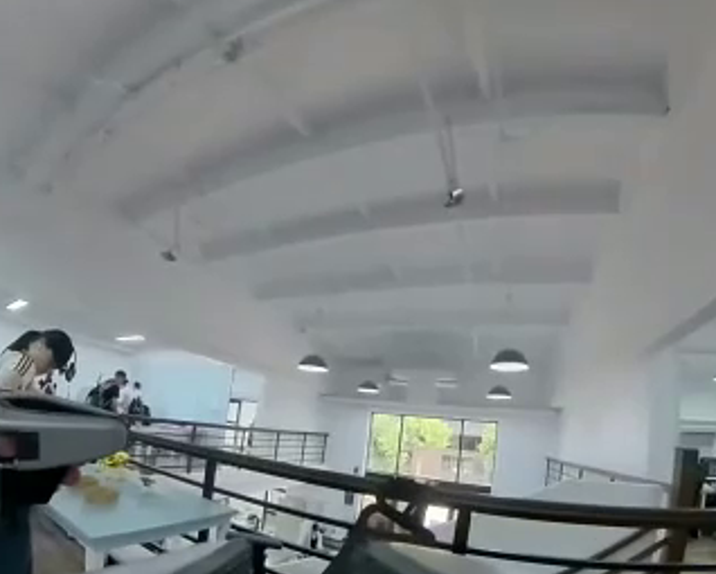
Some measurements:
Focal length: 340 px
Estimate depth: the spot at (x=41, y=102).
About 2.0 m.
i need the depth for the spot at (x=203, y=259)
About 5.0 m.
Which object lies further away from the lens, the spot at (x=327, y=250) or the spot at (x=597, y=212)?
The spot at (x=327, y=250).
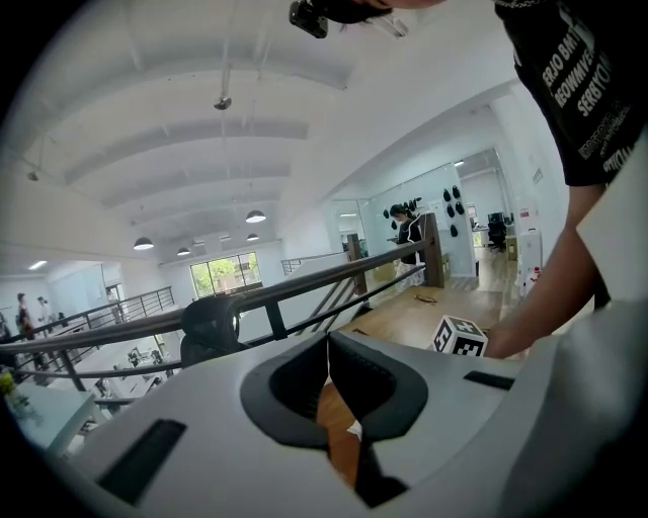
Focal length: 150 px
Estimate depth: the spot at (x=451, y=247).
About 2.7 m.
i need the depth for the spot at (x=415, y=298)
About 0.8 m.
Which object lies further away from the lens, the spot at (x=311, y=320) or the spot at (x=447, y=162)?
The spot at (x=447, y=162).
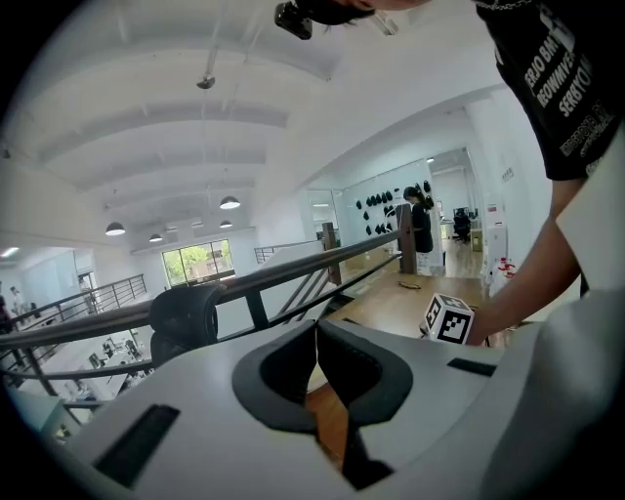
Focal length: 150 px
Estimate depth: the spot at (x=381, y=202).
About 3.5 m.
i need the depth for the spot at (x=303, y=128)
About 2.3 m.
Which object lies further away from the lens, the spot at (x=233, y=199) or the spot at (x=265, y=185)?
The spot at (x=265, y=185).
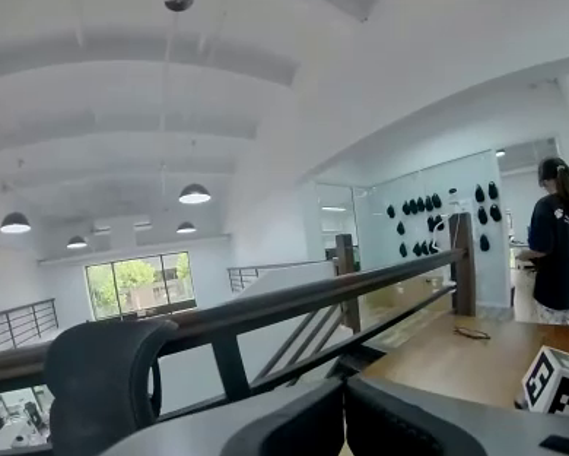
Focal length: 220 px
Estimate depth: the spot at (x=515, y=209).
About 4.0 m.
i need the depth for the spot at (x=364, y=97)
About 2.0 m.
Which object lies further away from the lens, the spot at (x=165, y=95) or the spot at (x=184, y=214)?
The spot at (x=184, y=214).
